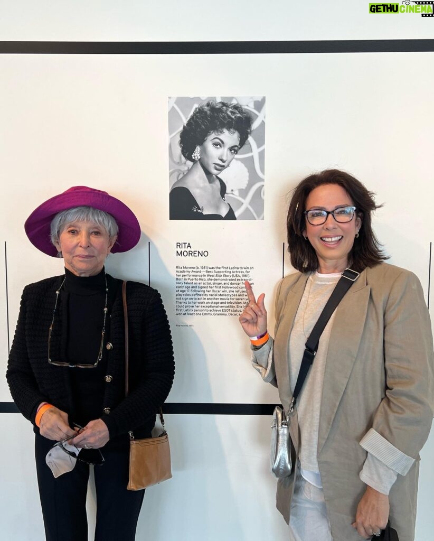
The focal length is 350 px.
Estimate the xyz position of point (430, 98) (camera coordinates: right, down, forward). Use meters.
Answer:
(0.93, -0.75, 1.54)

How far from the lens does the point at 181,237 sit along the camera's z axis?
163 cm

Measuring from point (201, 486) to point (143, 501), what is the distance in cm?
28

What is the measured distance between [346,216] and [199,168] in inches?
27.7

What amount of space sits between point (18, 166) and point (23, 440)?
131 centimetres

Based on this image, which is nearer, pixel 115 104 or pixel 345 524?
pixel 345 524

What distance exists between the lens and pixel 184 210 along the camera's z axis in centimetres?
162

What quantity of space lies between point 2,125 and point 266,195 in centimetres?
125

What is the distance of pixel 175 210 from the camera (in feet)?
5.31

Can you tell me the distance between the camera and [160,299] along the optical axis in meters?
1.41

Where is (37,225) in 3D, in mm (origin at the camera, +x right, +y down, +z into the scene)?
(-715, -177, 1399)

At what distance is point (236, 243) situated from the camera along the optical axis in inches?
64.1

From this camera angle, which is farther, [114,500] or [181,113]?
[181,113]

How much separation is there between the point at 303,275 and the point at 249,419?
0.76m

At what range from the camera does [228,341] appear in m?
1.66

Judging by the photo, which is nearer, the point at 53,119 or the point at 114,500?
the point at 114,500

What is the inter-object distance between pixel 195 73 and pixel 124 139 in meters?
0.43

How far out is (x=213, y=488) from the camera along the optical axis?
1.69 meters

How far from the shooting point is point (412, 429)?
105 cm

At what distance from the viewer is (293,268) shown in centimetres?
163

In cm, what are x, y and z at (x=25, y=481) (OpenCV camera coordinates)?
(-94, 103, 172)
